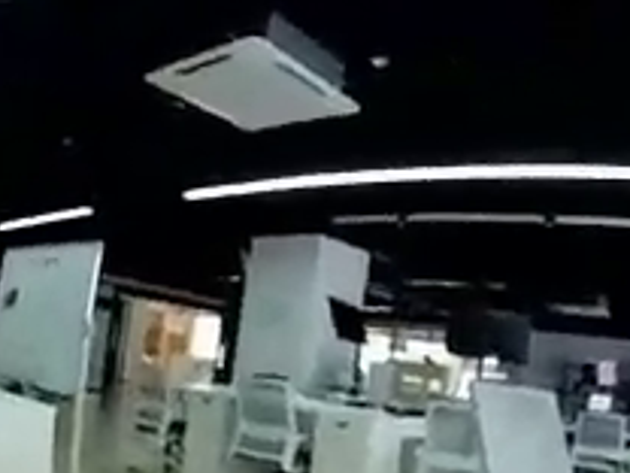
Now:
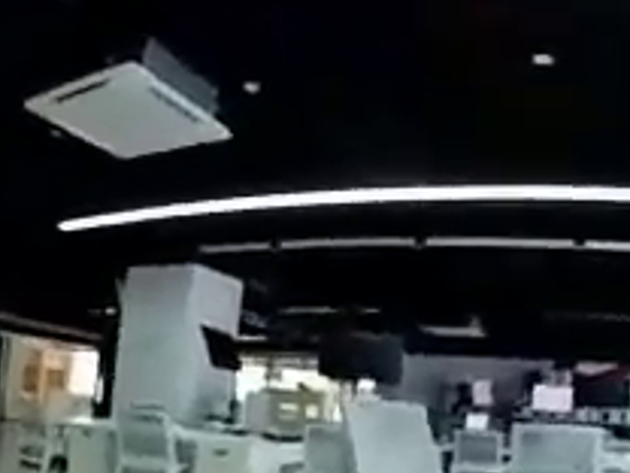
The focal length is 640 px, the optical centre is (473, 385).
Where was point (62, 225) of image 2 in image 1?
[186, 195]
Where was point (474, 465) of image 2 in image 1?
[595, 448]
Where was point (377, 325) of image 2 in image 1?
[504, 302]
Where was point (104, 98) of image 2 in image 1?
[228, 71]
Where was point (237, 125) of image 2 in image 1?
[365, 99]
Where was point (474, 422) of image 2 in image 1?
[597, 403]
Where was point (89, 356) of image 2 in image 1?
[211, 321]
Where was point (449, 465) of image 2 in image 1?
[572, 446]
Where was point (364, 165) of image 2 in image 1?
[494, 141]
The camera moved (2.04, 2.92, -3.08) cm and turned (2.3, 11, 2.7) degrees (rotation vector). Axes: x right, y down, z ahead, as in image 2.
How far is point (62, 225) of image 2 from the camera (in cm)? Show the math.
Same point in image 1: (186, 195)
Lens distortion: too large to triangulate
Estimated depth ≈ 434.2 cm
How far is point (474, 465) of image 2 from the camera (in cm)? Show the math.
Same point in image 1: (595, 448)
Lens distortion: small
Corrected for the turn = (595, 448) rotated by (-2.3, -11, -2.7) degrees = (474, 470)
Parallax in y = 470 − 465 = 5 px, too small to triangulate
Estimated depth ≈ 539.6 cm
